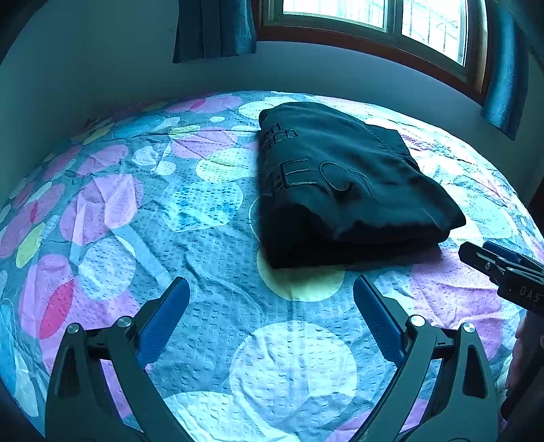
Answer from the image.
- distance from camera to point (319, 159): 20.2 cm
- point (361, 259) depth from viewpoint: 19.7 cm
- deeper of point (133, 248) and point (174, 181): point (174, 181)
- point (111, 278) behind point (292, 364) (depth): 3.7 cm
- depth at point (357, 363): 12.2 cm
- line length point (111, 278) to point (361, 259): 25.5 cm
